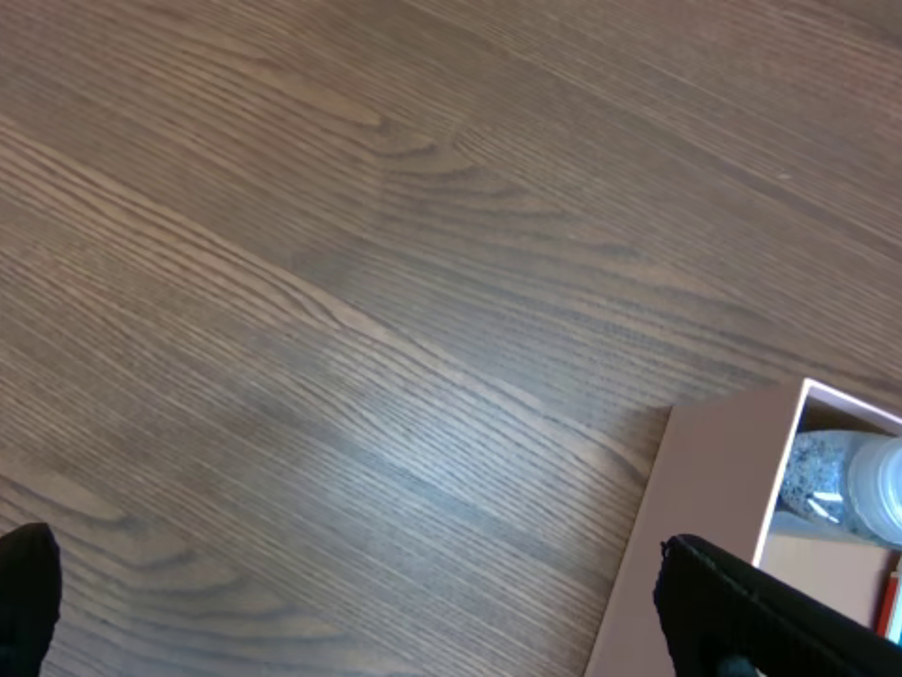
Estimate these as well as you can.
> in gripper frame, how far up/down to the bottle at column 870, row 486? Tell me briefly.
Shift 8.6 cm down.
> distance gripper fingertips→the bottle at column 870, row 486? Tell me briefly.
That's about 25.1 cm.
